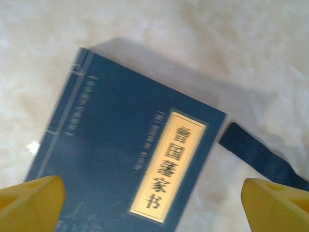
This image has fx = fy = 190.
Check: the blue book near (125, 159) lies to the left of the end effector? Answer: yes
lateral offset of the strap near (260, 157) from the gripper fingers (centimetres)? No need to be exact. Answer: 11 centimetres right
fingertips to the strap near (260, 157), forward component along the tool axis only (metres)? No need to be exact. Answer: 0.08 metres
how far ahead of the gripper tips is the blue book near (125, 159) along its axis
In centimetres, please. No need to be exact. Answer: 5 centimetres
